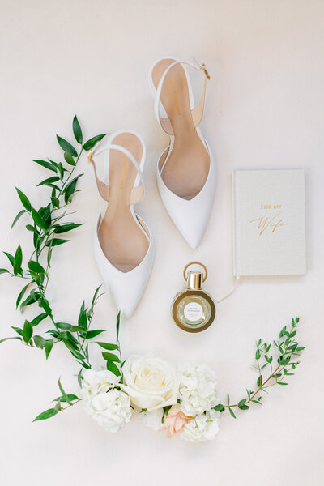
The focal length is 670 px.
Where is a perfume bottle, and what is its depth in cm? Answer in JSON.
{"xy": [193, 302], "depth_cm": 89.8}
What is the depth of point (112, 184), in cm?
90.8
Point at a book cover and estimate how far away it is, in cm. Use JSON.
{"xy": [269, 222], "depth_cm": 91.4}
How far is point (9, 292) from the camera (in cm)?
92.3
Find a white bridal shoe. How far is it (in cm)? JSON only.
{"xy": [183, 148], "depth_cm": 92.1}
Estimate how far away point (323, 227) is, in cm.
93.0
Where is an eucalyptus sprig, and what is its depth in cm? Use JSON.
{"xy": [271, 365], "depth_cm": 91.8}
